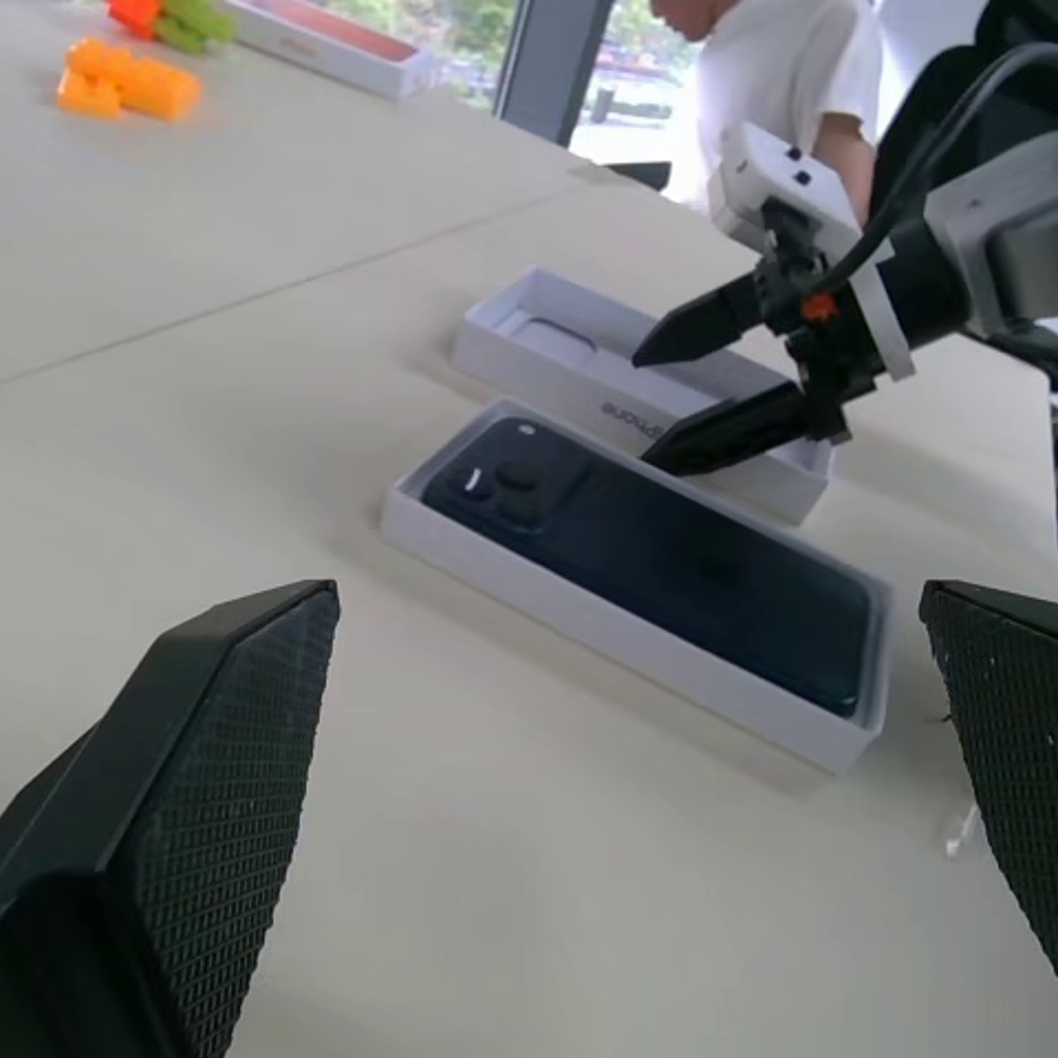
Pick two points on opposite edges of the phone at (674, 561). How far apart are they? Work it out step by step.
Real span ≈ 15.5 cm
Endpoints: (458, 456), (866, 655)
Span in the image = √((866 − 458)² + (655 − 456)²) = 454 px
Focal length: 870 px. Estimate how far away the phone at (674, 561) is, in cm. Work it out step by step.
Distance = focal length × real span ÷ span in the image = 870 × 15.5 ÷ 454 = 29.7 cm
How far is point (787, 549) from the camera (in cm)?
33.0
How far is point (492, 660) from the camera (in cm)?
25.7
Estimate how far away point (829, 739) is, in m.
0.264
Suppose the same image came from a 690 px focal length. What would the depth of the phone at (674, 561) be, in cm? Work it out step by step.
Distance = focal length × real span ÷ span in the image = 690 × 15.5 ÷ 454 = 23.6 cm
